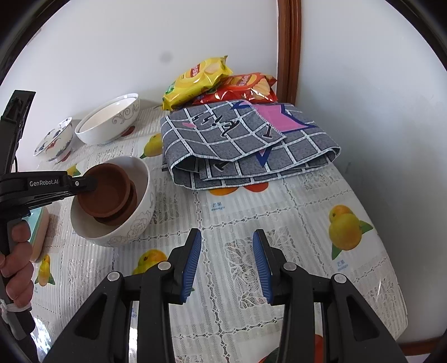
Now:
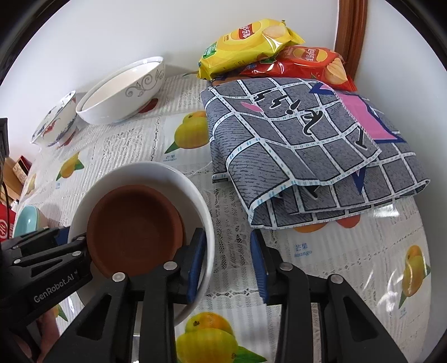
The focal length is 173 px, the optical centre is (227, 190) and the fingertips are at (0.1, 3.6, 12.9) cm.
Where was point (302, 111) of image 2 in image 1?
[223, 122]
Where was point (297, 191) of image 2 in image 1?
[209, 167]
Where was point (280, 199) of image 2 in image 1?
[198, 173]
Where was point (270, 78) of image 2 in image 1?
[205, 104]
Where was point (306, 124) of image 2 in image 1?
[224, 130]
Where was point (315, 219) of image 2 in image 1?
[224, 184]
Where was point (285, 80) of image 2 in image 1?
[215, 104]
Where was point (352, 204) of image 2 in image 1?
[253, 173]
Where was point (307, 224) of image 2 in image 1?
[217, 187]
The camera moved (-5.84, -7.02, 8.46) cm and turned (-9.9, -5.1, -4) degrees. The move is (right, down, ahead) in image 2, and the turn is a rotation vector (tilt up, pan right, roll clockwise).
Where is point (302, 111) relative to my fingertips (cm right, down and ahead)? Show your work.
Match in image 1: (223, 122)
Lens distortion: too large to triangulate
Estimated depth ≈ 16.7 cm
Right of the camera ≈ 8.6 cm
Down from the camera ≈ -8.9 cm
From the fingertips = (right, down, depth) - fingertips = (8.6, -8.9, 16.7) - (0.1, 3.6, 12.9) = (8.5, -12.5, 3.8) cm
Would the fingertips close on that exact spot? no
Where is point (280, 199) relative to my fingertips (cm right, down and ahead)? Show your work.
Match in image 1: (198, 173)
Lens distortion: small
Without the rotation = (198, 173) rotated by (9.9, 5.1, 4) degrees = (215, 141)
Parallax in x = 215 - 280 = -65 px
Pixels from centre = 215 - 227 = -12 px
Depth = (focal length × move right - pixels from centre × move ahead) / parallax = (173 × (-5.84) - (-12) × 8.46) / (-65) = (-1010.32 - (-101.52)) / (-65) = -908.8 / (-65) = 14.0 cm
Right of the camera ≈ 4.5 cm
Down from the camera ≈ 0.7 cm
From the fingertips = (right, down, depth) - fingertips = (4.5, 0.7, 14.0) - (0.1, 3.6, 12.9) = (4.4, -2.9, 1.1) cm
Would the fingertips close on that exact spot? no
